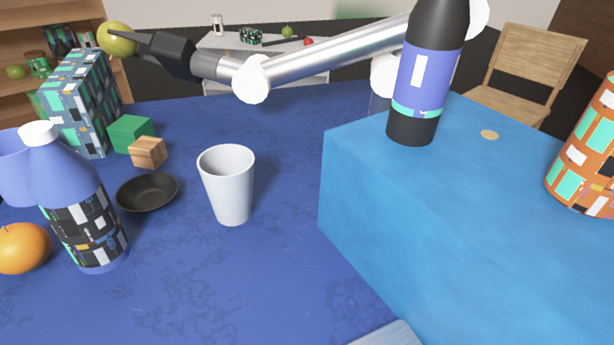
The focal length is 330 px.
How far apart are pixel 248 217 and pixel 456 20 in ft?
1.263

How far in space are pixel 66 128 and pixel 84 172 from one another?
0.291 m

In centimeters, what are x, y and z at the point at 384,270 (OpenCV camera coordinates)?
(9.4, 11.9, 40.7)

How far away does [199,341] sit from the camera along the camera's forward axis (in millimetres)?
384

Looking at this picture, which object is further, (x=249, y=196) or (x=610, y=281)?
(x=249, y=196)

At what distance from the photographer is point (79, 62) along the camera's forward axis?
64.9 cm

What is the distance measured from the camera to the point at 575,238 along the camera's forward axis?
0.296m

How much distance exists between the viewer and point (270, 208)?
1.825ft

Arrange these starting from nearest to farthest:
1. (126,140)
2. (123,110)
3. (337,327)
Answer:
(337,327), (126,140), (123,110)

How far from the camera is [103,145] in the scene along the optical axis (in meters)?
0.641

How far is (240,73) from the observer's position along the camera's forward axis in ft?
2.015

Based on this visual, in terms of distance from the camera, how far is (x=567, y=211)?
1.059 feet

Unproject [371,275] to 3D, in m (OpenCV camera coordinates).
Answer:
(0.085, 0.135, 0.436)

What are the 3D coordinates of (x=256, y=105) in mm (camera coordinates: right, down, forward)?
(-126, -168, 838)

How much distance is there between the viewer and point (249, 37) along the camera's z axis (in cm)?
199.6

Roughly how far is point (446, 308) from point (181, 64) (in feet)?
1.931

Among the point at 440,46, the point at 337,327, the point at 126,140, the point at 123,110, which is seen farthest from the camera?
the point at 123,110

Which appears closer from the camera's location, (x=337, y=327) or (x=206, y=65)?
(x=337, y=327)

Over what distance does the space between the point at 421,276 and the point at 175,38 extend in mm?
574

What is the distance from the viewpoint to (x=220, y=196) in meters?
0.473

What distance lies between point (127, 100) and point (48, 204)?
156.0cm

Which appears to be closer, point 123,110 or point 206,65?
point 206,65

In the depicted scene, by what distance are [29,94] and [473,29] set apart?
1.701m
